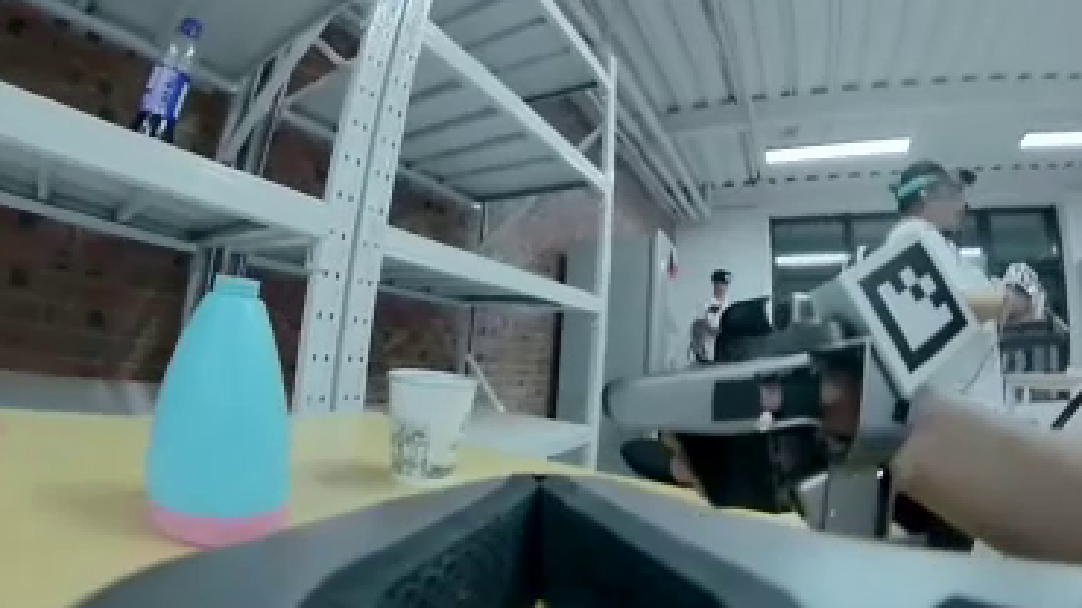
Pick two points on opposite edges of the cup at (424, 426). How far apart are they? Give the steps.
Real span: about 6.0 cm
Edge pixels: (393, 426), (466, 426)
Apparent span = 466 - 393 = 73 px
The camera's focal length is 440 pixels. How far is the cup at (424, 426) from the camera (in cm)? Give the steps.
Depth = focal length * real span / apparent span = 440 * 6.0 / 73 = 36.2 cm
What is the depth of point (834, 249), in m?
4.54
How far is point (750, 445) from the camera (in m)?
0.22
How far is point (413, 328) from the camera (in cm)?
159.3
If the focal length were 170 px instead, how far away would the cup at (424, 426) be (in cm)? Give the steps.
Depth = focal length * real span / apparent span = 170 * 6.0 / 73 = 14.0 cm
